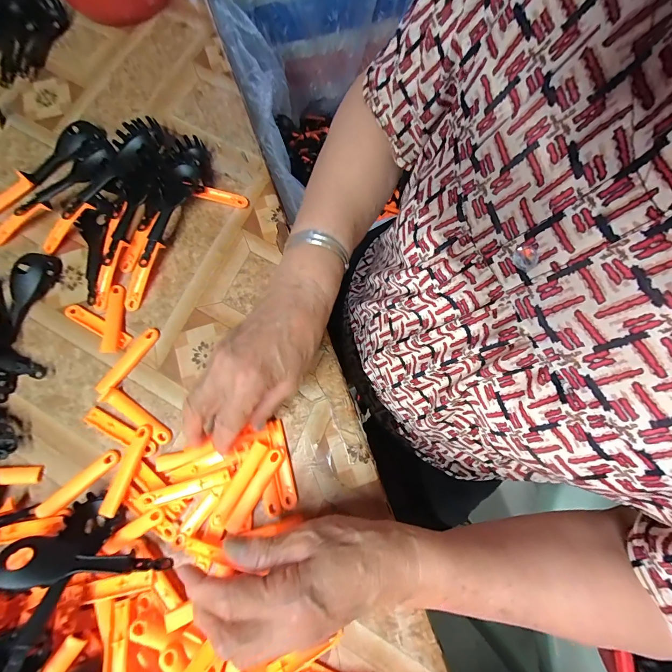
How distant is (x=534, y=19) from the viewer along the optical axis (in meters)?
0.156

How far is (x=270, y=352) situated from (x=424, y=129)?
0.221m

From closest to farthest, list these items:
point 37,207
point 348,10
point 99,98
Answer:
point 37,207
point 99,98
point 348,10

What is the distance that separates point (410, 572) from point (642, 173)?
257 mm

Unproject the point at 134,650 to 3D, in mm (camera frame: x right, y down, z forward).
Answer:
(-151, 235, 240)

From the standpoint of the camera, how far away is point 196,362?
1.057 ft

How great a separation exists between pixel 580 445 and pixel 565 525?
13.3 cm

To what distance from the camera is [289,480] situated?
295 mm

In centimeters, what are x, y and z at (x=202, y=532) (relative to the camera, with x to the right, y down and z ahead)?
(-11.7, 17.1, 27.9)

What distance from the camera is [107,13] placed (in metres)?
0.428

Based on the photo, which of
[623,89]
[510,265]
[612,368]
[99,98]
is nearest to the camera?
[623,89]

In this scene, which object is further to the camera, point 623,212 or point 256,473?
point 256,473

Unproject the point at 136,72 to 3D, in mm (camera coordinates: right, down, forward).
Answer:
(-266, -350, 427)

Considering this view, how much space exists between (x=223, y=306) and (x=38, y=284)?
191mm

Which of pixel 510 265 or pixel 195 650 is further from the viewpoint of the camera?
pixel 195 650

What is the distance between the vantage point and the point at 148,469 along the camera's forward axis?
0.291 m

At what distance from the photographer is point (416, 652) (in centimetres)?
25.8

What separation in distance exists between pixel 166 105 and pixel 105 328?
0.298 m

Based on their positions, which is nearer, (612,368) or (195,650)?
(612,368)

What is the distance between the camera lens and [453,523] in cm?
39.5

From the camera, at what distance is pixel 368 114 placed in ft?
0.968

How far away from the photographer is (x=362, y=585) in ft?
0.688

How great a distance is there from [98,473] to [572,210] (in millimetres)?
402
